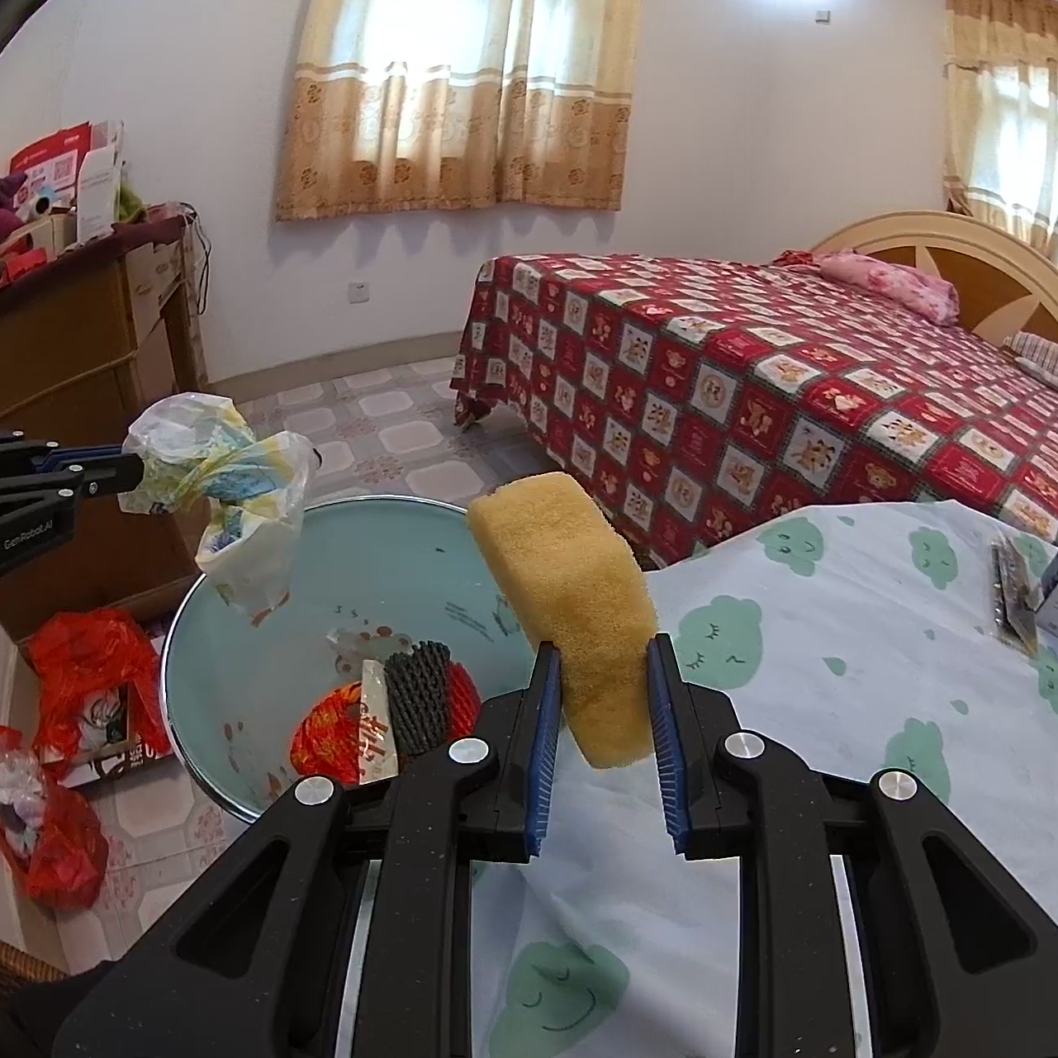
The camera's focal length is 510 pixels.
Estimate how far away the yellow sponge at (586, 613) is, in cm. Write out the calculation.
Real size ≈ 3.1 cm
Endpoints: (531, 642), (645, 584)
Size in the image = sqrt((645 - 531)^2 + (642 - 584)^2) = 128 px
Distance from the camera = focal length * real size / size in the image = 510 * 3.1 / 128 = 12.4 cm
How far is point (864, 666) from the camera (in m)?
0.23
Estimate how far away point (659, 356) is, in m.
0.82
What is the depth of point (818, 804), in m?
0.06
